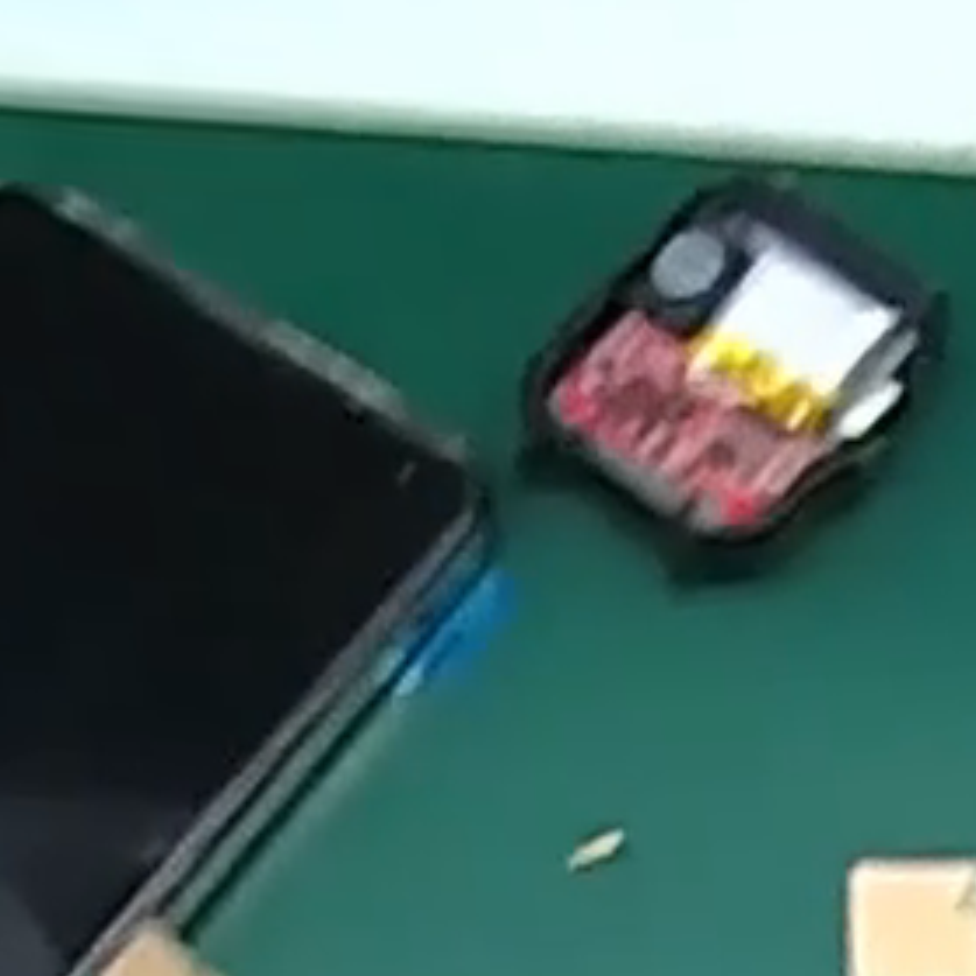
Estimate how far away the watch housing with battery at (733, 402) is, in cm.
31.6
